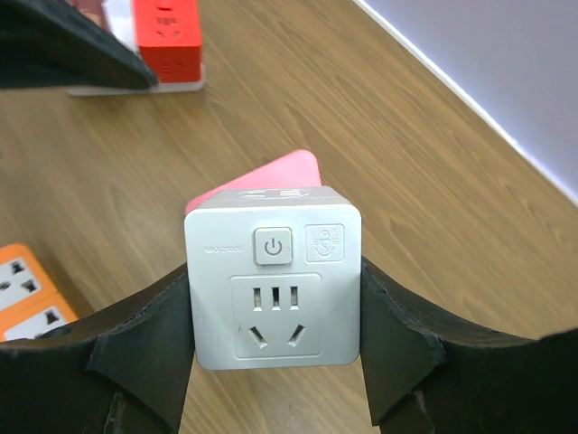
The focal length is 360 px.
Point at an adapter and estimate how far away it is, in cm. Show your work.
Pixel: (274, 253)
Edges: (190, 281), (359, 274)
Span in the image = sqrt((359 - 190)**2 + (281 - 274)**2) = 169 px
Real span ~ 5.7 cm
Distance from the camera = focal length * real span / span in the image = 360 * 5.7 / 169 = 12.1 cm
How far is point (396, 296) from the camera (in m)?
0.098
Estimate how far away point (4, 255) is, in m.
0.271
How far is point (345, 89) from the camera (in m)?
0.465
